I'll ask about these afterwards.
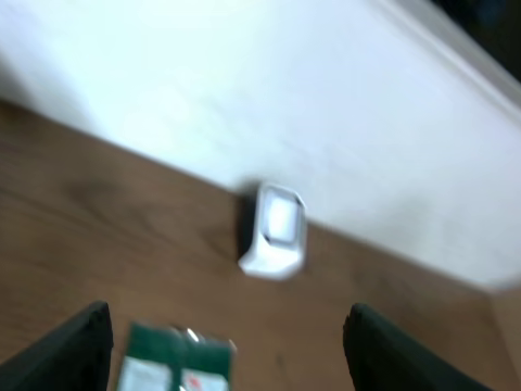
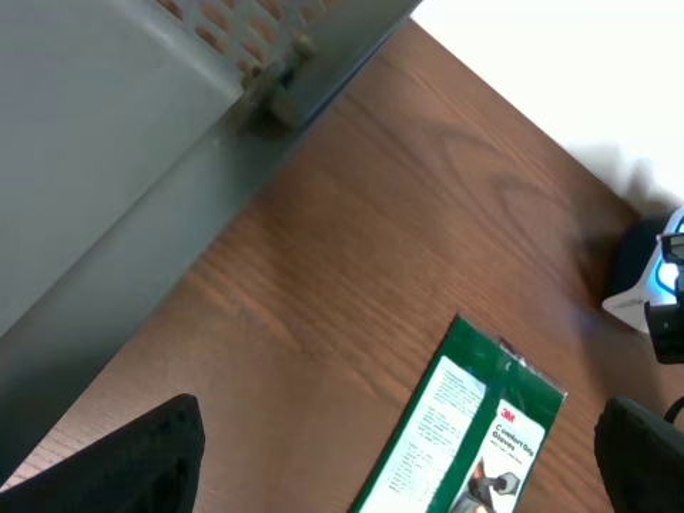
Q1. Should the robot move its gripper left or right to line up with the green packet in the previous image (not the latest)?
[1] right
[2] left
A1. 2

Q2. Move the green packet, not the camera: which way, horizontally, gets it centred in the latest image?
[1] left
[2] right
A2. 1

